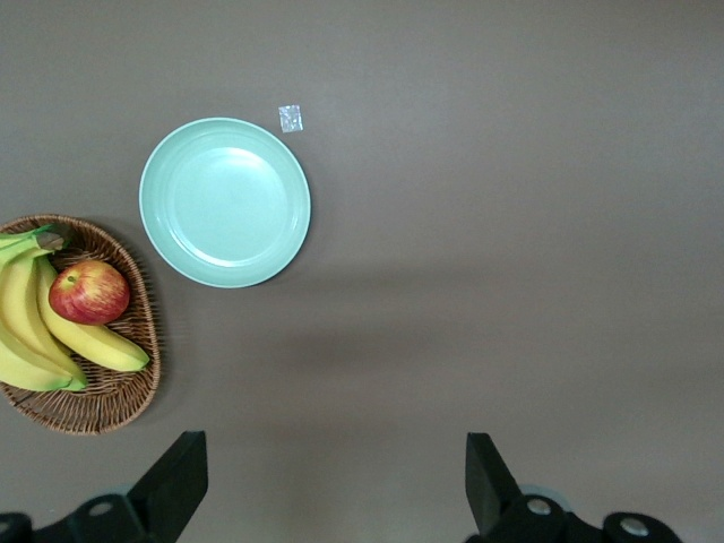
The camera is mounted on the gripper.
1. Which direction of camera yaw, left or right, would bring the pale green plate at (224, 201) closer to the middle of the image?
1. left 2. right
1.
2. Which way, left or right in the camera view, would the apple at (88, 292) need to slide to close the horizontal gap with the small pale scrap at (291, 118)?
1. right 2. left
1.
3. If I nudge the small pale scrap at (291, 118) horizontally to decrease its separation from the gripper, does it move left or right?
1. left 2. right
2.
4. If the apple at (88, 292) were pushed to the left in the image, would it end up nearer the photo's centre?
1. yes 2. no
2.
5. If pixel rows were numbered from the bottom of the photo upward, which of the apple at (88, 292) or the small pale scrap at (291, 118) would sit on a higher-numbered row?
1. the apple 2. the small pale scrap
2.
